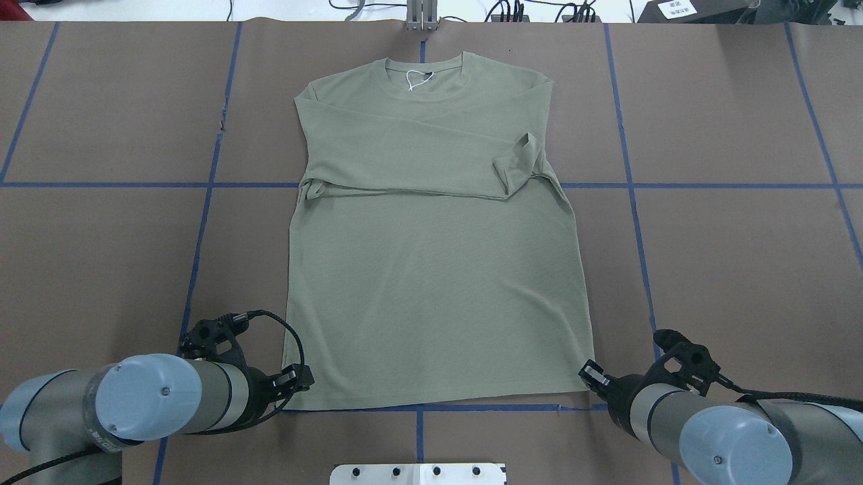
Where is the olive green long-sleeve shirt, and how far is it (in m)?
(464, 277), 0.835 m
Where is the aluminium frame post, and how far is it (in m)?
(421, 15), 0.989 m
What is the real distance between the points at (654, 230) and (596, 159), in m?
0.175
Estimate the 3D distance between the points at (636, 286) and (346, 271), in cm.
51.4
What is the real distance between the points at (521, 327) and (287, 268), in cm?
42.1
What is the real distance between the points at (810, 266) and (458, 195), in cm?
65.1
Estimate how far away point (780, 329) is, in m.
0.812
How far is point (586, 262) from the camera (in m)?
0.848
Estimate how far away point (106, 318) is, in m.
0.798
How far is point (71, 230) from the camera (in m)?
0.858
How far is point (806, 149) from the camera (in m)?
0.939
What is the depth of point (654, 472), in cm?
73.0
